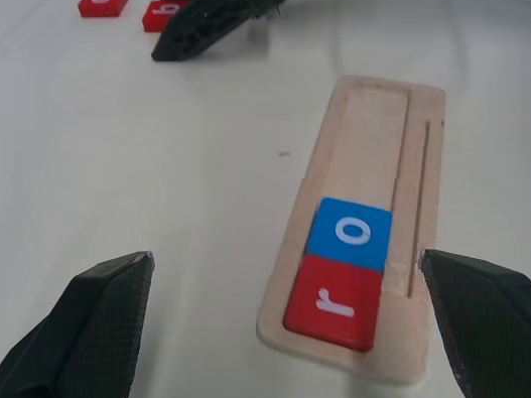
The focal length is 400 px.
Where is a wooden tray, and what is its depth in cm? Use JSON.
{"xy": [378, 150], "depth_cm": 18.8}
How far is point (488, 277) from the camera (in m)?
0.076
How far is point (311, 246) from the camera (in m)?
0.150
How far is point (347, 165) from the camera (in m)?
0.182
